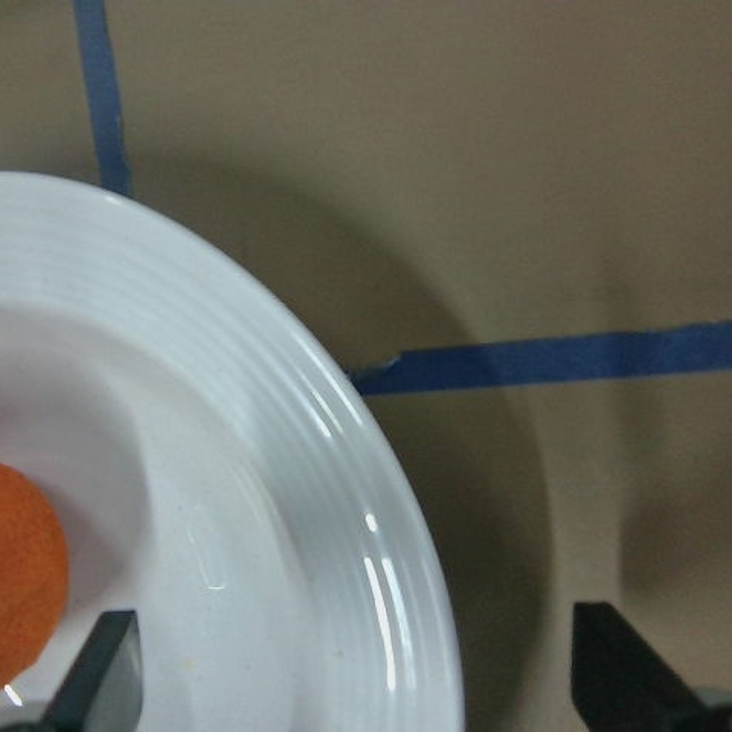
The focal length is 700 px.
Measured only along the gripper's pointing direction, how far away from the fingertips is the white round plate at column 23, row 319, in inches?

0.9in

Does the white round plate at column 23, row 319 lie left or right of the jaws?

Left

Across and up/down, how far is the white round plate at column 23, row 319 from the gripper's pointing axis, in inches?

3.2in left, then 2.7in up

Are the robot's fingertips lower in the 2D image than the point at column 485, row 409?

Yes

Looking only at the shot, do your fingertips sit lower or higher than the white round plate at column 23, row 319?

Lower

